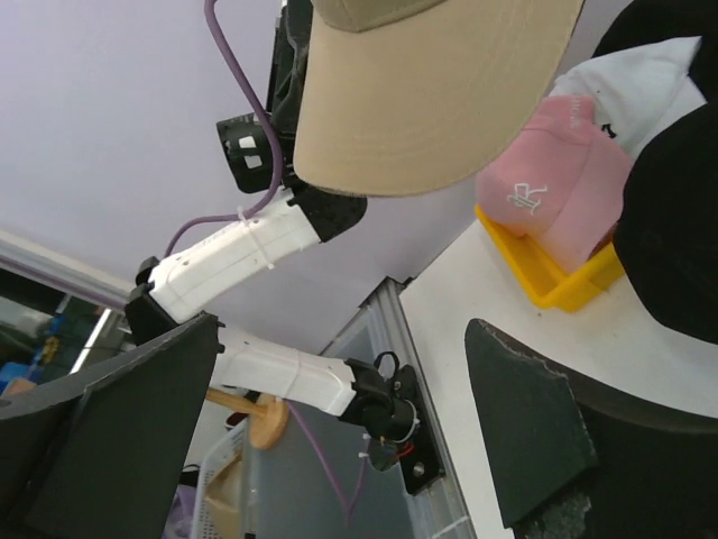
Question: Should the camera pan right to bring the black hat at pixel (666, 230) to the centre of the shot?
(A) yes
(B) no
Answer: A

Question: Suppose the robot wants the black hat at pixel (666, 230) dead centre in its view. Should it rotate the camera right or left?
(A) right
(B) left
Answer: A

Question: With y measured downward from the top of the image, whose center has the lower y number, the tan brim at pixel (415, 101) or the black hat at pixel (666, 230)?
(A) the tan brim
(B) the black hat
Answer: A

